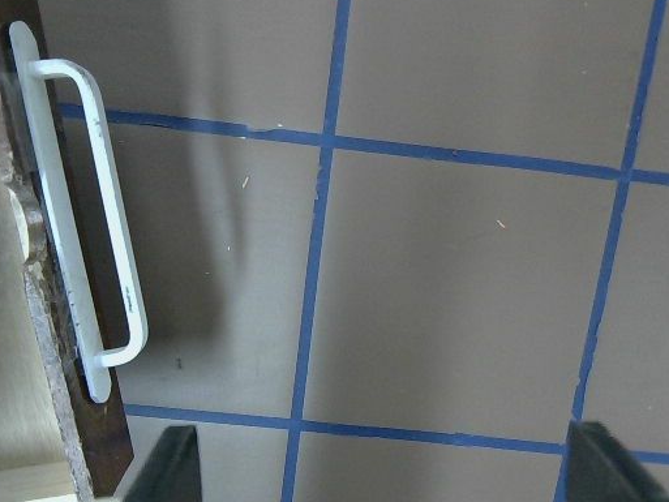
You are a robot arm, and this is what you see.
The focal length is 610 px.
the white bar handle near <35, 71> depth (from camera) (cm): 31
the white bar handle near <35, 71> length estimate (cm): 16
